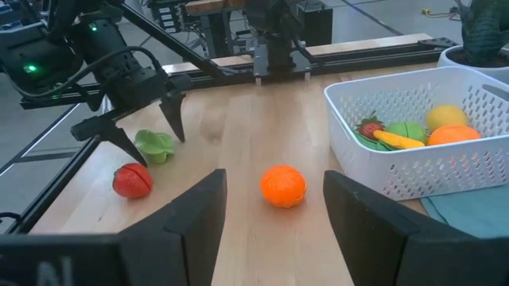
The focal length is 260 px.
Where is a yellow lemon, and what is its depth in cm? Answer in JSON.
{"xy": [444, 114], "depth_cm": 33.7}
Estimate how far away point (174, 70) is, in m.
0.700
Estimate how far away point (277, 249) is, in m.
0.265
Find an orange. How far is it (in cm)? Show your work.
Pixel: (283, 182)
Edge pixels: (261, 186), (305, 186)
Span in pixels = 305 − 261 = 44 px
Real span ≈ 5.1 cm
Distance = focal length × real span ÷ span in pixels = 260 × 5.1 ÷ 44 = 30.1 cm
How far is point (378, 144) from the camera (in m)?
0.320
